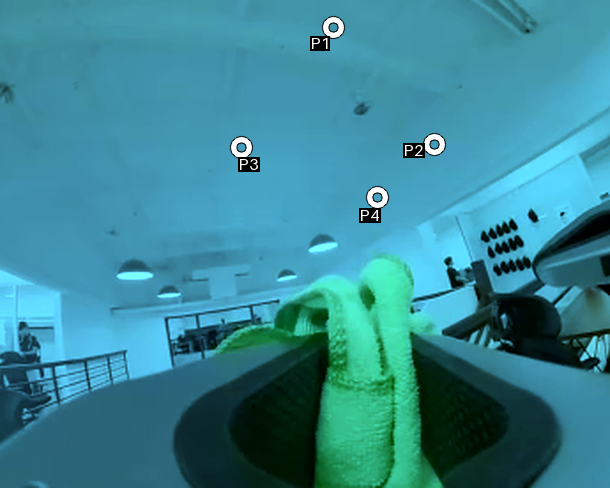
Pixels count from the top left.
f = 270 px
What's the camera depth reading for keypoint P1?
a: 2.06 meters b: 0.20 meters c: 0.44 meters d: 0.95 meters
a
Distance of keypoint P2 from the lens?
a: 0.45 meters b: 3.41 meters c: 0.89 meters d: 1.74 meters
b
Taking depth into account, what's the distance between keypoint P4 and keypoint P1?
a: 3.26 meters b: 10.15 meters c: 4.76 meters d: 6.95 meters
a
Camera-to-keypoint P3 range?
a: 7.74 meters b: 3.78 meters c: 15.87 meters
b
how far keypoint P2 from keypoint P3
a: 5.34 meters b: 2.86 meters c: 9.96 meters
b
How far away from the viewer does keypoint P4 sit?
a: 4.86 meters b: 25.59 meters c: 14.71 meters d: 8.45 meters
a
